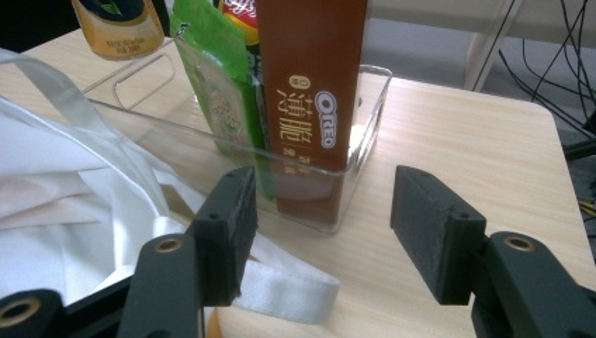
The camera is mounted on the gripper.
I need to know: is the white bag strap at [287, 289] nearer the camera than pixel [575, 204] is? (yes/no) Yes
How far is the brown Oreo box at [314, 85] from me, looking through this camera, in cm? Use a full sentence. Looking through the camera, the brown Oreo box at [314, 85] is about 16.5 centimeters away.
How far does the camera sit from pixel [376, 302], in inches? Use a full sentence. Measured from the camera, pixel [376, 302] is 8.6 inches away.
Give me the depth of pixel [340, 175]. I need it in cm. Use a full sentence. In camera coordinates, pixel [340, 175] has a depth of 20.2 centimeters.
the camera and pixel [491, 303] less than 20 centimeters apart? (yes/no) Yes
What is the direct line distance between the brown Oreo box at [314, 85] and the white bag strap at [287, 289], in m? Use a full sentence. From the brown Oreo box at [314, 85] to the white bag strap at [287, 289] it is 0.108 meters.
